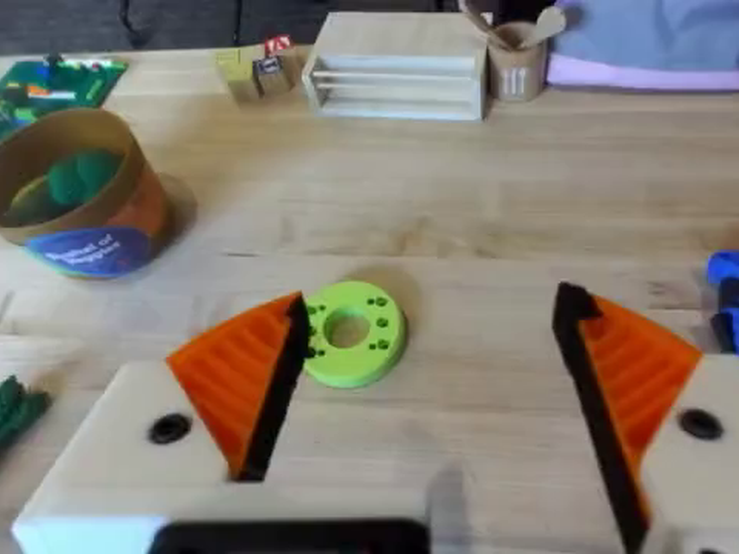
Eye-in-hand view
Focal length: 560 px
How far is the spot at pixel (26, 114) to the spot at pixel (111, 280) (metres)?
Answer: 0.284 m.
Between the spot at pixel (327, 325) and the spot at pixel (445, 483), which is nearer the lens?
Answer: The spot at pixel (445, 483).
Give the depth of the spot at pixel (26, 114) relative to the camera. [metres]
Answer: 0.685 m.
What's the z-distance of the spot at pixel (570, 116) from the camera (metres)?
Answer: 0.554 m.
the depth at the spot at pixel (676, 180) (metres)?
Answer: 0.488 m.
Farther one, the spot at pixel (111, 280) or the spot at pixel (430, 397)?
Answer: The spot at pixel (111, 280).
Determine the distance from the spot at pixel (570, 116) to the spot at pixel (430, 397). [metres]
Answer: 0.326 m.
